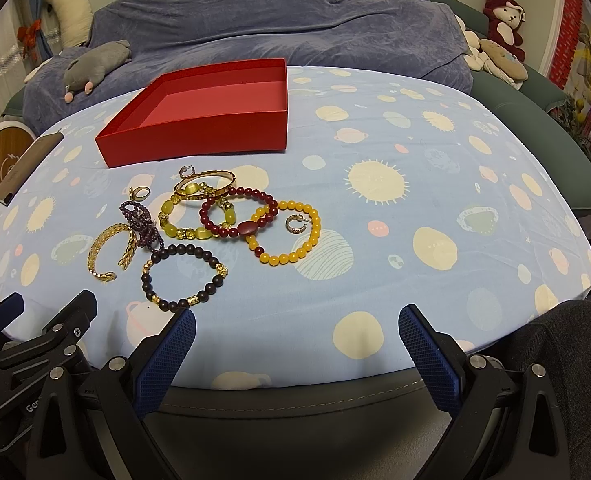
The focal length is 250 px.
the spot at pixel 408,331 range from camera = 0.101 m.
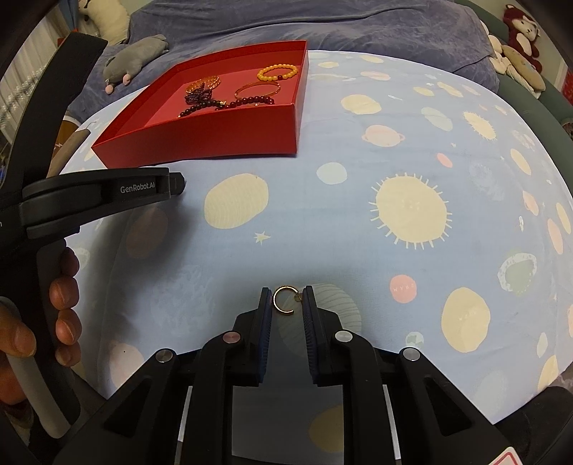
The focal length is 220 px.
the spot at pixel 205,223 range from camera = 0.160 m.
